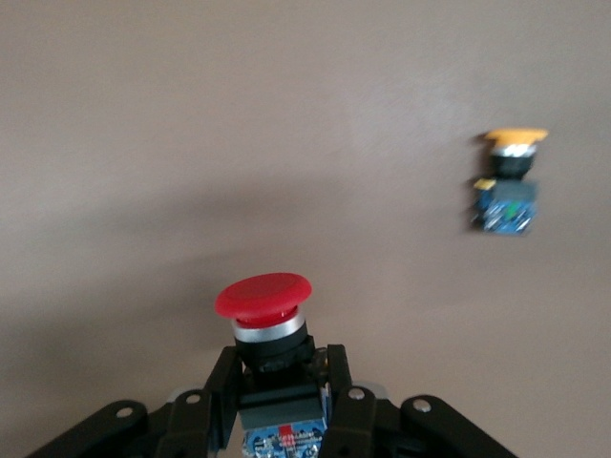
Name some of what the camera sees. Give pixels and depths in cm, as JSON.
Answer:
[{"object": "button", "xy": [264, 299], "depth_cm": 14.4}]

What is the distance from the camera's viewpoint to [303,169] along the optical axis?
298mm

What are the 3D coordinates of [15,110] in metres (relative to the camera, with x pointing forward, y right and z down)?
(0.292, -0.233, -0.096)

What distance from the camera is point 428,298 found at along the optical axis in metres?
0.317

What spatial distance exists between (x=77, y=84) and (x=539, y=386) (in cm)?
47.1

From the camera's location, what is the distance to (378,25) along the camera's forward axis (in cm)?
27.7

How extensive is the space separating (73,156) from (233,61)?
15.1 centimetres

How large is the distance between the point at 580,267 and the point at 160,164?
36.2cm

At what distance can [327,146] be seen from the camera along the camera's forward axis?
294 mm

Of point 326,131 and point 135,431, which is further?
point 326,131

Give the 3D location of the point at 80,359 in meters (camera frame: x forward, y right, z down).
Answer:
(0.331, -0.206, 0.117)

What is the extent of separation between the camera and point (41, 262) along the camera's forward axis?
0.316 m

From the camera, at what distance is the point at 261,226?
0.307 meters

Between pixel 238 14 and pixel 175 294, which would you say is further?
pixel 175 294

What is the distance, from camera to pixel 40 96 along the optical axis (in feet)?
0.951

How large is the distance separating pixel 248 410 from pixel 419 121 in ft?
0.789

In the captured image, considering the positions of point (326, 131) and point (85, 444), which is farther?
point (326, 131)

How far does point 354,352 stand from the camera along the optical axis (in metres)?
0.328
